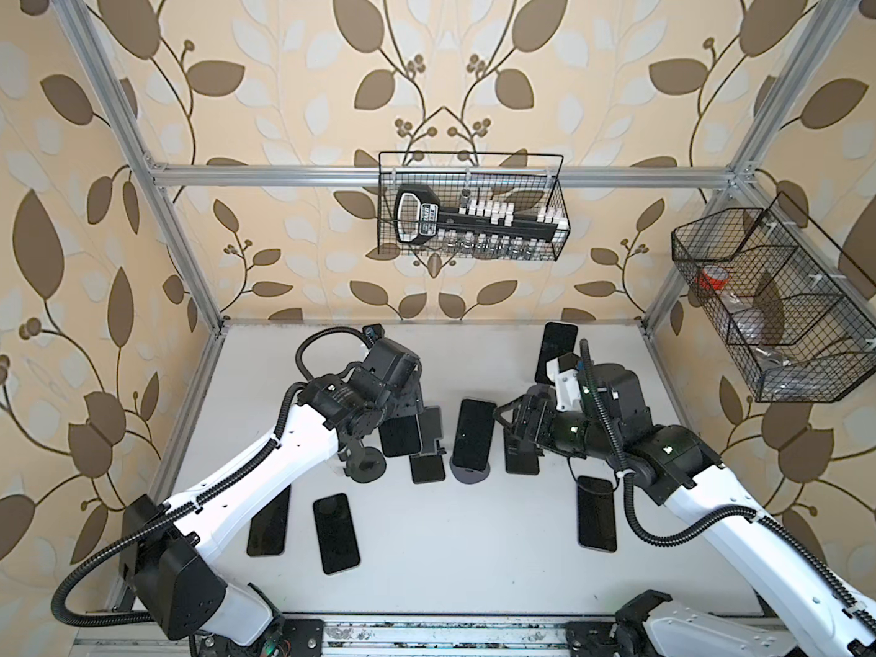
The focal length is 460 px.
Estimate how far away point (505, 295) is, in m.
1.20
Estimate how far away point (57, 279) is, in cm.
72.9
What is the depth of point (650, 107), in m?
0.84
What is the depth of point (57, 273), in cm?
73.1
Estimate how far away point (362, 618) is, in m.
0.78
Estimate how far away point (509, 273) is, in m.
1.15
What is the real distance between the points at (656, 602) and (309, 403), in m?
0.57
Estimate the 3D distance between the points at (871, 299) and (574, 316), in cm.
61.5
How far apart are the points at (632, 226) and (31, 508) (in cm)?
125.2
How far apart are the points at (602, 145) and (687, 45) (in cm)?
18.8
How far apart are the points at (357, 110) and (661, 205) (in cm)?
67.9
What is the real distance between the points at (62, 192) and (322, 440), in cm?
62.7
